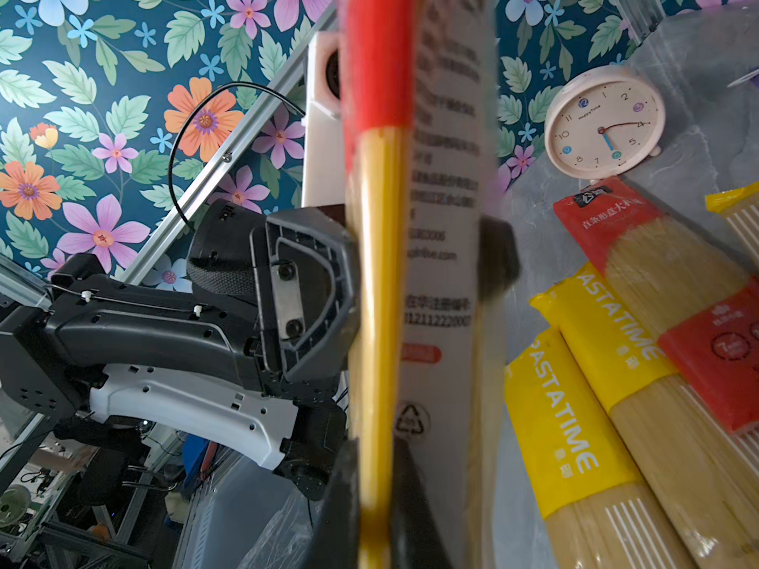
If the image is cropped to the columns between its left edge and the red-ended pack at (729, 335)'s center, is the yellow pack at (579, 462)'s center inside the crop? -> yes
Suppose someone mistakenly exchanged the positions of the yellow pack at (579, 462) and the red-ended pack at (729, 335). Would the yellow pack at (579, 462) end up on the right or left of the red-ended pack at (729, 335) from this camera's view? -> right
